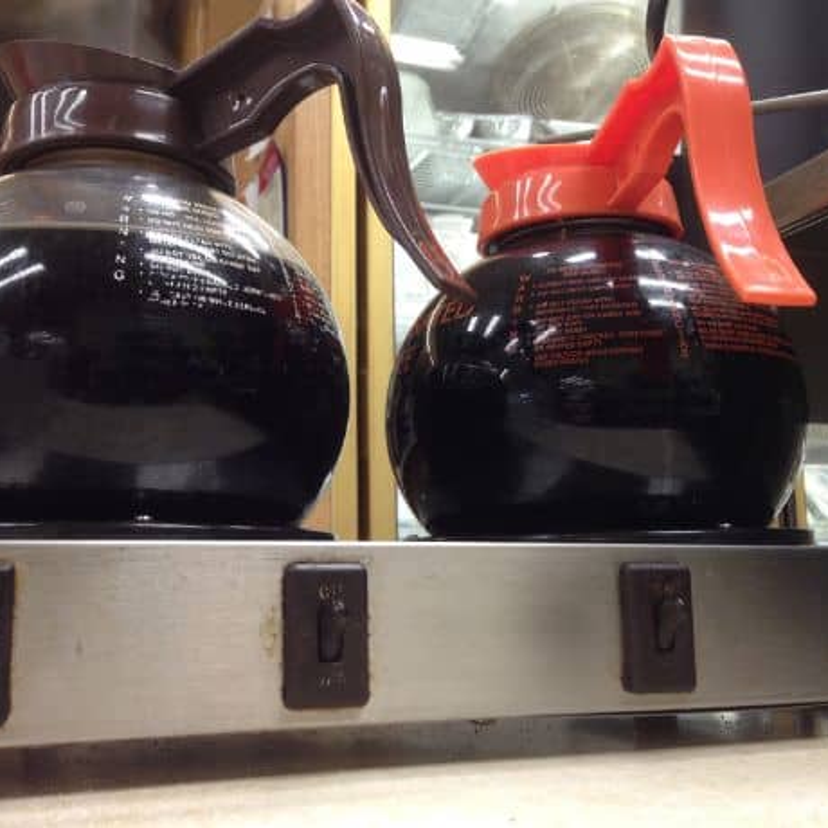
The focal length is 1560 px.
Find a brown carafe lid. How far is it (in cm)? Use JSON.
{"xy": [92, 105], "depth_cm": 55.0}
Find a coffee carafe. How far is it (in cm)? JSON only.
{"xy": [611, 333], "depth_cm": 56.5}
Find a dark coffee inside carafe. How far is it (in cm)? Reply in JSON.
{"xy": [98, 380], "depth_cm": 50.5}
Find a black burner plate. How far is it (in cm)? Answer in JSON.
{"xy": [83, 530], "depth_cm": 50.2}
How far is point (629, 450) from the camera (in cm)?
56.2
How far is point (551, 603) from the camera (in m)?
0.514
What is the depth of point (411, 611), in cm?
49.6
